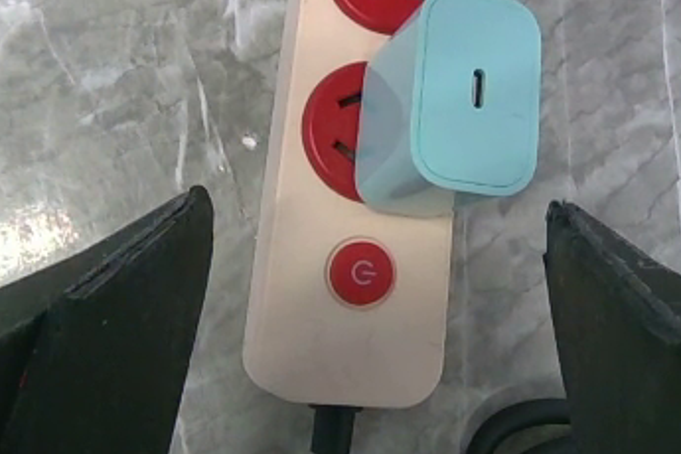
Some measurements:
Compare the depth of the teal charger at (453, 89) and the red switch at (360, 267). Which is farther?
Comparing how far the teal charger at (453, 89) and the red switch at (360, 267) are from the camera, the farther is the red switch.
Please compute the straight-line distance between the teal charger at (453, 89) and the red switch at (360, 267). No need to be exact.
The vector from the teal charger at (453, 89) to the red switch at (360, 267) has a length of 6 centimetres.
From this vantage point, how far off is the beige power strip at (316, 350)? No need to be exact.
From where the picture was taken, the beige power strip at (316, 350) is about 18 centimetres away.
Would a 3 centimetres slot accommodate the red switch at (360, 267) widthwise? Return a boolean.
True
